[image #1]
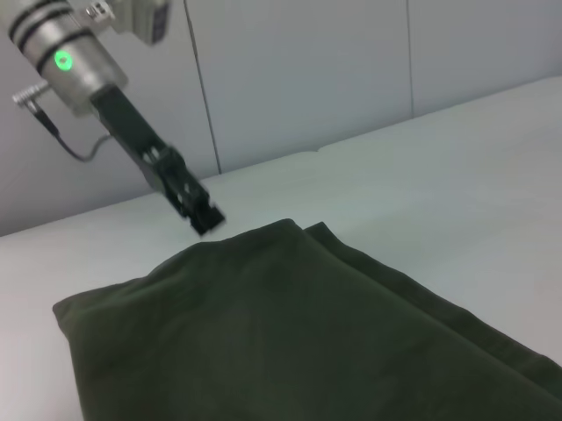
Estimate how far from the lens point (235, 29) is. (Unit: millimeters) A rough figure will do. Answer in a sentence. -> The z-distance from the camera to point (235, 29) is 788 millimetres.
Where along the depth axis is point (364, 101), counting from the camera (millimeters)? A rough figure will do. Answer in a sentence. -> Point (364, 101) is at a depth of 919 millimetres.
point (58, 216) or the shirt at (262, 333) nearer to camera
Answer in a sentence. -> In the comparison between point (58, 216) and the shirt at (262, 333), the closer to the camera is the shirt at (262, 333).
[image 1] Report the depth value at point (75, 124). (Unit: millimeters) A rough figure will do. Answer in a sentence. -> The depth of point (75, 124) is 733 millimetres.
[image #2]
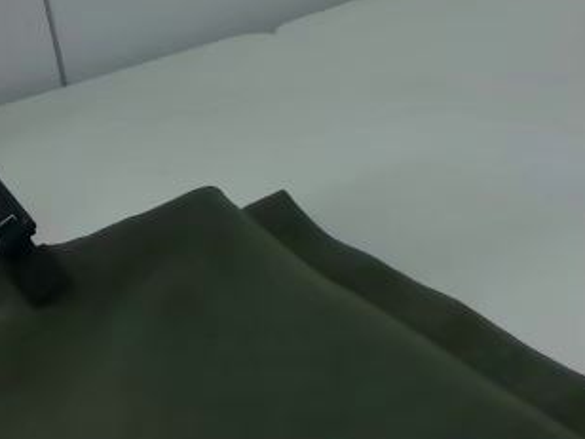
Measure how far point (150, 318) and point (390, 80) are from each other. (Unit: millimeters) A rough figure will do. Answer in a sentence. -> Point (150, 318) and point (390, 80) sit about 309 millimetres from each other.
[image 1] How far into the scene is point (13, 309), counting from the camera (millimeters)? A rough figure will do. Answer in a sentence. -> From the lens, point (13, 309) is about 499 millimetres away.
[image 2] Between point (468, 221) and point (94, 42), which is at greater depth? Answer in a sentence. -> Given point (468, 221) and point (94, 42), the farther one from the lens is point (94, 42).
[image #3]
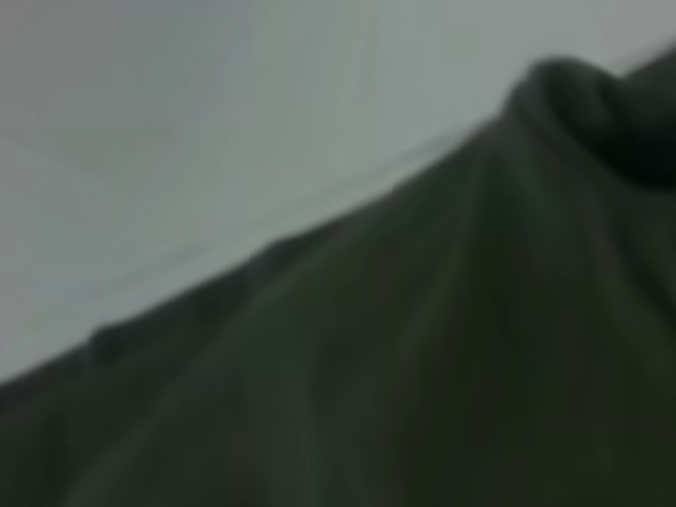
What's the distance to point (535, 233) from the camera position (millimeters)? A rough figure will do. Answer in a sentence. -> Looking through the camera, point (535, 233) is about 297 millimetres away.
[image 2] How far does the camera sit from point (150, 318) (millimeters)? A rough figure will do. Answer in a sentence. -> Point (150, 318) has a depth from the camera of 455 millimetres.
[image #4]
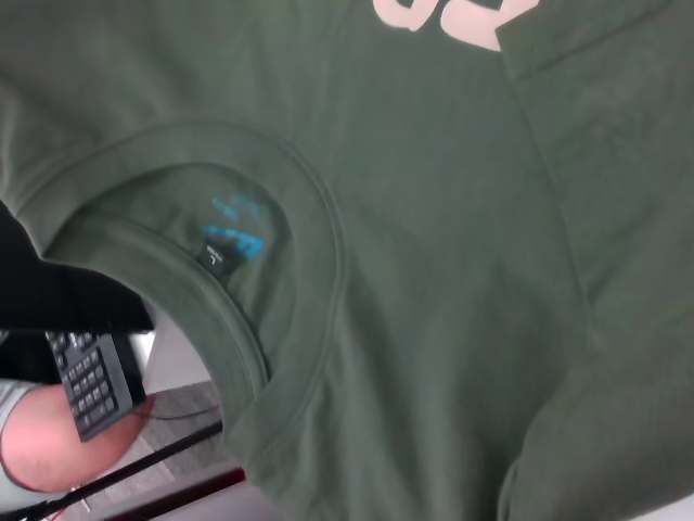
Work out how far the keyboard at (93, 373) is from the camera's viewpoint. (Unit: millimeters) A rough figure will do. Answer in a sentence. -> The keyboard at (93, 373) lies at roughly 729 millimetres from the camera.
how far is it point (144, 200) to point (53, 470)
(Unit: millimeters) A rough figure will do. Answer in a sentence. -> The vector from point (144, 200) to point (53, 470) has a length of 561 millimetres.
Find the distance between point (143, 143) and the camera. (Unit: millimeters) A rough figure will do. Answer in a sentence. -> The estimated depth of point (143, 143) from the camera is 361 millimetres.
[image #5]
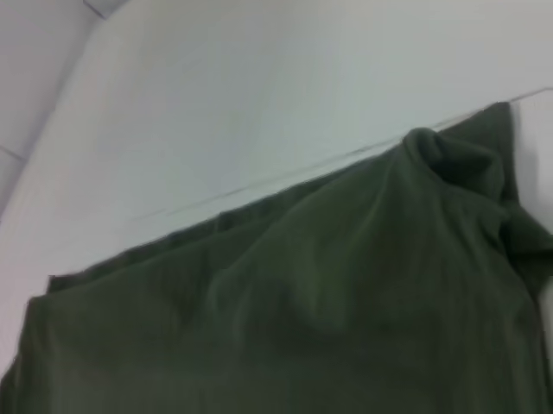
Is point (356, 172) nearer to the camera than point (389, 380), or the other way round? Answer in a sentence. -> Measured from the camera, the closer of point (389, 380) and point (356, 172) is point (389, 380).
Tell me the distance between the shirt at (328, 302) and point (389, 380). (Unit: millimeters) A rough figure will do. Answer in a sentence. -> The Euclidean distance from the shirt at (328, 302) to point (389, 380) measures 60 millimetres.
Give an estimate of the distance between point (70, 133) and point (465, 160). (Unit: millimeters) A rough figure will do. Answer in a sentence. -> The 3D distance between point (70, 133) and point (465, 160) comes to 729 millimetres.
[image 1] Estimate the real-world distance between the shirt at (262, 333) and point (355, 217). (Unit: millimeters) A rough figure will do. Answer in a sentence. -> The distance of the shirt at (262, 333) from point (355, 217) is about 225 millimetres.
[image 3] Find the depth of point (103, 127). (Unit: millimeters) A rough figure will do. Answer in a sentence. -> The camera is separated from point (103, 127) by 565 millimetres.
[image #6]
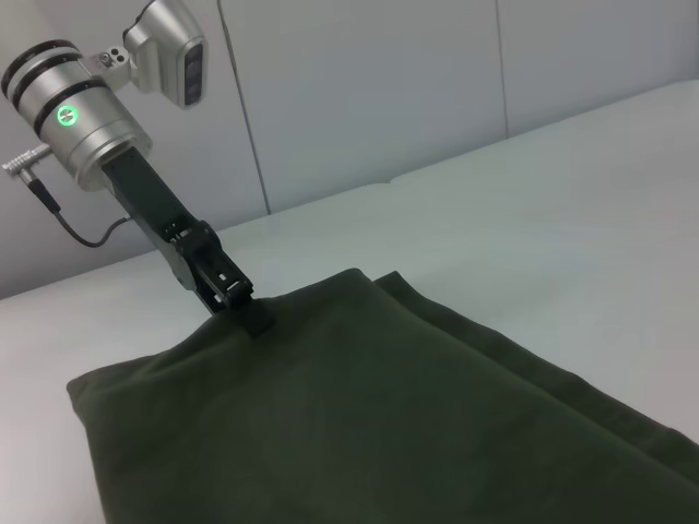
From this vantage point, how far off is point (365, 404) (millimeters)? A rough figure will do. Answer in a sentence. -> The distance from the camera to point (365, 404) is 391 millimetres.
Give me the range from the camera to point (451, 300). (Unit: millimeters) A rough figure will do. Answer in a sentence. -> The camera's distance to point (451, 300) comes out to 508 millimetres.
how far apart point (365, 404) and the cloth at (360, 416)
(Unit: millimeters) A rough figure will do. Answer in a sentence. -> In the real scene, point (365, 404) and the cloth at (360, 416) are separated by 11 millimetres, point to point.
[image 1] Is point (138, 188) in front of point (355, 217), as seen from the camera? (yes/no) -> no
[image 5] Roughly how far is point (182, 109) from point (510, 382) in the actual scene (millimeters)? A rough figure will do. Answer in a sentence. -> The vector from point (182, 109) to point (510, 382) has a length of 501 millimetres.
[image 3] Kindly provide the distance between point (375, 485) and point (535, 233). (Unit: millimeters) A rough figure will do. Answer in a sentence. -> The vector from point (375, 485) to point (535, 233) has a length of 75 millimetres.
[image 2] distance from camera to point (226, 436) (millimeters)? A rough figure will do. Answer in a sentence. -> Point (226, 436) appears at a camera distance of 386 millimetres.
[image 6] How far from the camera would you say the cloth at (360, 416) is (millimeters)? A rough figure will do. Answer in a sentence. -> The cloth at (360, 416) lies at roughly 381 millimetres from the camera.
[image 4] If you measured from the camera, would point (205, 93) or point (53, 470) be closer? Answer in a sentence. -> Out of point (205, 93) and point (53, 470), closest to the camera is point (205, 93).
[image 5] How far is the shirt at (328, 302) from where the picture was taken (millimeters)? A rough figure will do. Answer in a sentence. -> The z-distance from the camera to the shirt at (328, 302) is 324 millimetres.
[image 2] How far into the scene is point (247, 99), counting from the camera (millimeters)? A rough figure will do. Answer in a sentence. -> Point (247, 99) is at a depth of 723 millimetres.
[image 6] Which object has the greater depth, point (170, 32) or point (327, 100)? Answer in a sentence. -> Between point (327, 100) and point (170, 32), the one that lies farther from the camera is point (327, 100).
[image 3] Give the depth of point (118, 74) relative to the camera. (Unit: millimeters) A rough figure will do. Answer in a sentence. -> The picture puts point (118, 74) at a depth of 584 millimetres.
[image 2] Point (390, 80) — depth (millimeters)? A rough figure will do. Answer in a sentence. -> The camera sees point (390, 80) at a depth of 713 millimetres.
